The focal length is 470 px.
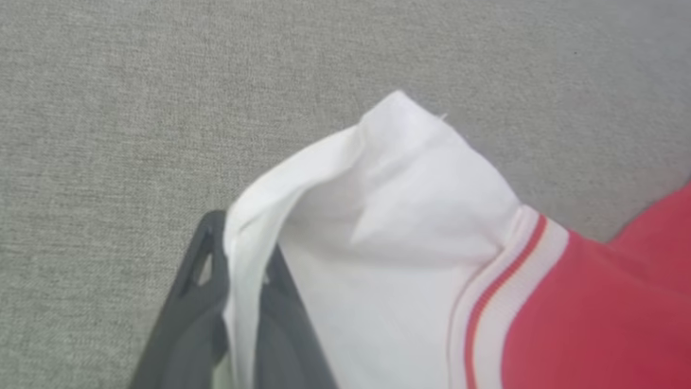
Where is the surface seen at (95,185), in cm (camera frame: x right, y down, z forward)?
(-8.9, -0.3, 15.3)

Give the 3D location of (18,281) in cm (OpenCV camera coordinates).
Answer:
(-10.2, 2.8, 12.8)

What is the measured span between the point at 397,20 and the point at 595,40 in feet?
0.470

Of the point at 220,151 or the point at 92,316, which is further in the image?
the point at 220,151

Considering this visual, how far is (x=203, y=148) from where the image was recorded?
177 mm

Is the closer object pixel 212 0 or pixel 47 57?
pixel 47 57

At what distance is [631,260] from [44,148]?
23.6cm

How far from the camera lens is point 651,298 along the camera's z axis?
0.195m

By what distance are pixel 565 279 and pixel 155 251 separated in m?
0.152

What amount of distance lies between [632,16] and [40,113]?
1.333 feet

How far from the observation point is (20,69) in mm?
169

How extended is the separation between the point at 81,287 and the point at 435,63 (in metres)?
0.204

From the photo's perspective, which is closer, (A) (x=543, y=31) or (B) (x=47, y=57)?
(B) (x=47, y=57)

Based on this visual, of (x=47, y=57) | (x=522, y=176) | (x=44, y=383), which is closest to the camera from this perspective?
(x=44, y=383)

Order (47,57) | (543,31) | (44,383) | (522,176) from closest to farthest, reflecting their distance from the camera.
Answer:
(44,383), (47,57), (522,176), (543,31)

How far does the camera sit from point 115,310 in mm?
134

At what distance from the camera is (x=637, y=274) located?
0.207m

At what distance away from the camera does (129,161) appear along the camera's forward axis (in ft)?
0.533

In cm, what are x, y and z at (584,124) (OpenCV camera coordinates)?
(12.1, -3.6, 26.6)

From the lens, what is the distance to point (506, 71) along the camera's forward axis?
0.273 m

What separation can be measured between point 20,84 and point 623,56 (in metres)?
0.349

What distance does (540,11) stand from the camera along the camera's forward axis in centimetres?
33.5

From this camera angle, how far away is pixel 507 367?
167 millimetres
